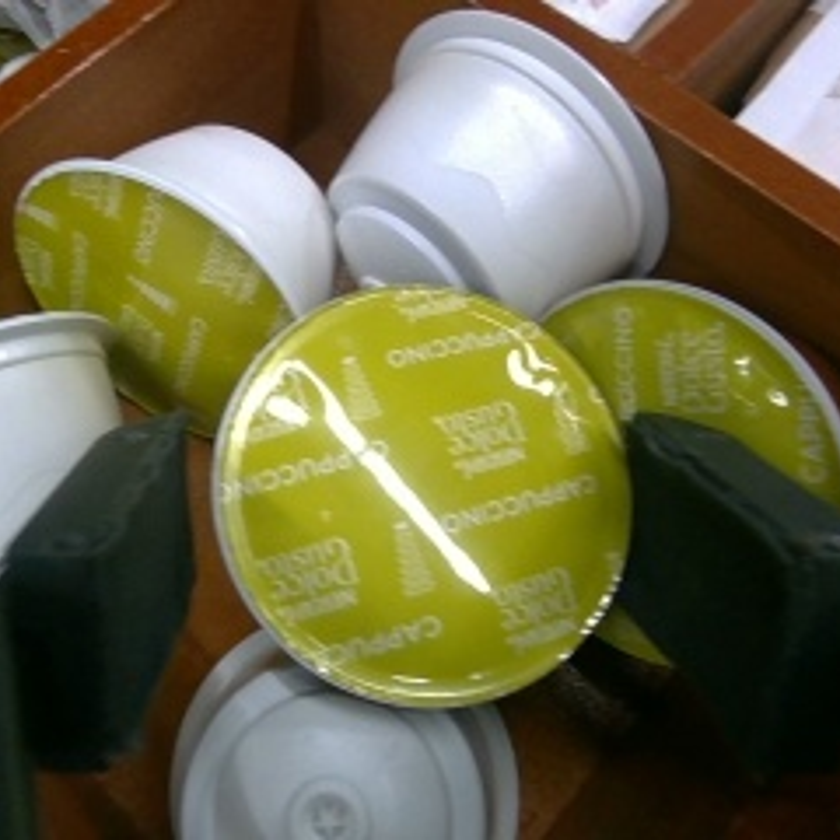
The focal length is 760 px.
Query: Width of the yellow-green foil lid @ (421, 495) please.
Result: 4.6 cm
